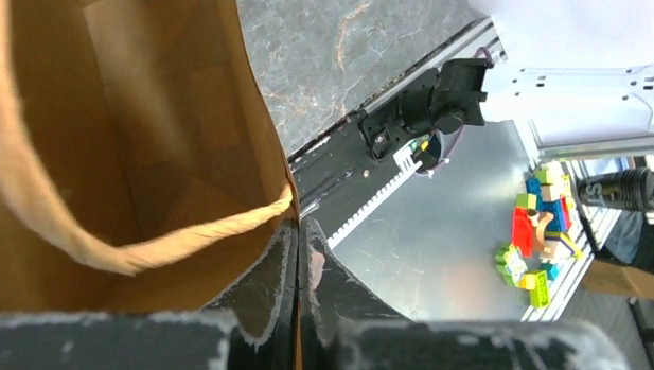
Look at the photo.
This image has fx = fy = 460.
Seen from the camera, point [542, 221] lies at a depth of 901 mm.
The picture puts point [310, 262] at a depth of 99 mm.
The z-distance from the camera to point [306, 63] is 608 mm.
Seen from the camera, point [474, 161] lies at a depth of 816 mm.
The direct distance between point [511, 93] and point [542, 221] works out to 433 mm.
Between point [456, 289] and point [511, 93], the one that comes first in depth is point [511, 93].
